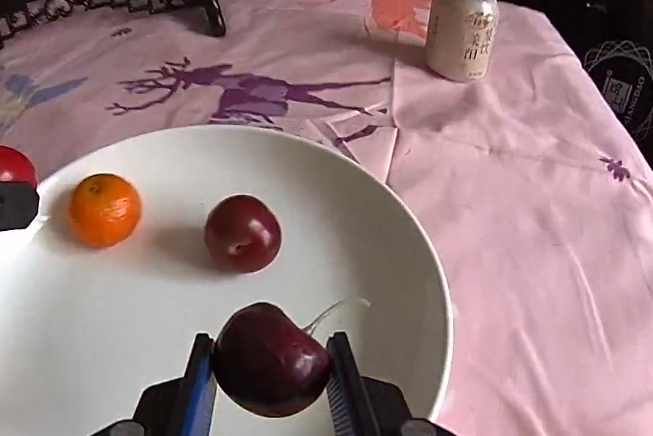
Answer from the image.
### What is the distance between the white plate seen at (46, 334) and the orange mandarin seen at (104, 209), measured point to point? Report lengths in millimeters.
78 millimeters

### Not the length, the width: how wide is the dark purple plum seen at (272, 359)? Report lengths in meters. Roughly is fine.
0.03 meters

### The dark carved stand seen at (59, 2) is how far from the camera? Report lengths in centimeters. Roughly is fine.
46 centimeters

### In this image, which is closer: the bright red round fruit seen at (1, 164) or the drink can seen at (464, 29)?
the bright red round fruit

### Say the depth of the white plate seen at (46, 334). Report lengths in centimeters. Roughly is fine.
22 centimeters

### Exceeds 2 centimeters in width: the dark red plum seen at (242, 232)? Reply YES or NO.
YES

